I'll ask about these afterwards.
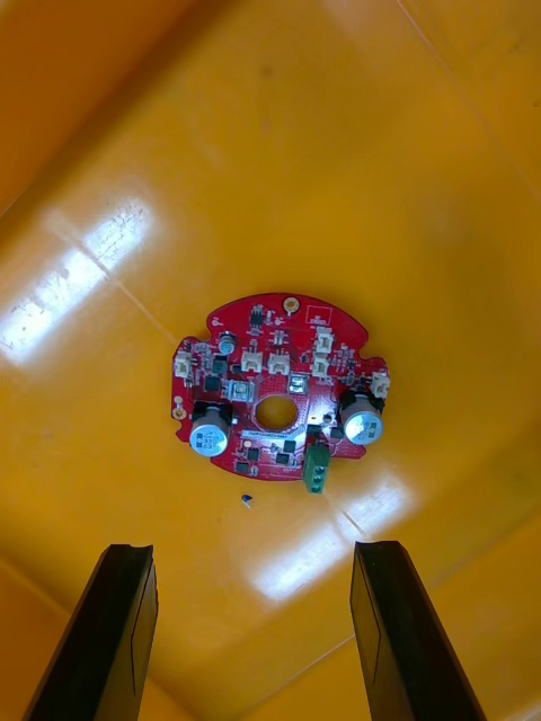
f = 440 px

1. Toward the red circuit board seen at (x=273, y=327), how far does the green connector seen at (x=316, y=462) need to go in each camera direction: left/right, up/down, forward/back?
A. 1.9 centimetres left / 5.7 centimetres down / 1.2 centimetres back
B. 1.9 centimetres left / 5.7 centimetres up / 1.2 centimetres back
B.
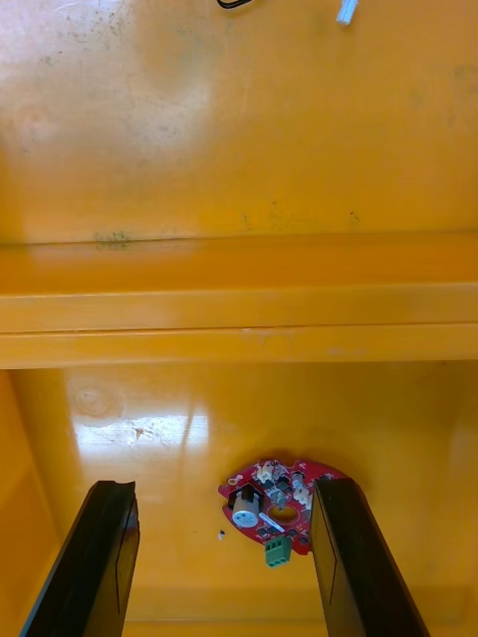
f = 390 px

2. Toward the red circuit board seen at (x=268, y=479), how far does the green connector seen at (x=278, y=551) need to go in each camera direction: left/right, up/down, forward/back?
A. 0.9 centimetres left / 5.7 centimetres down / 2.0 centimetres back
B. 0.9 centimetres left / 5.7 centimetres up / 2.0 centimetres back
B.
